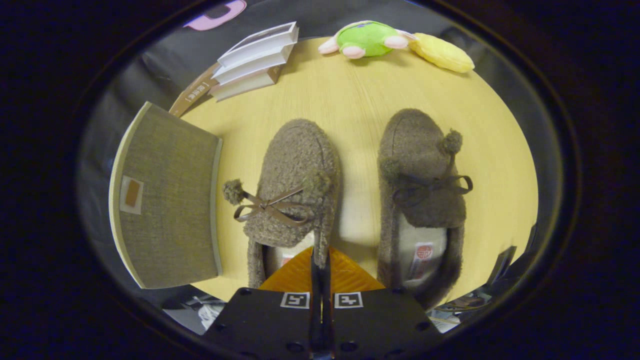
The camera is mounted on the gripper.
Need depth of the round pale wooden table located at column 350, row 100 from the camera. 21.7 centimeters
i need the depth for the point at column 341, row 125 20.9 centimeters
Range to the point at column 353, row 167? 19.2 centimeters
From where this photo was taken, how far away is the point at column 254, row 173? 21.7 centimeters
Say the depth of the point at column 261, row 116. 24.4 centimeters
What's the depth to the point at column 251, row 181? 21.5 centimeters
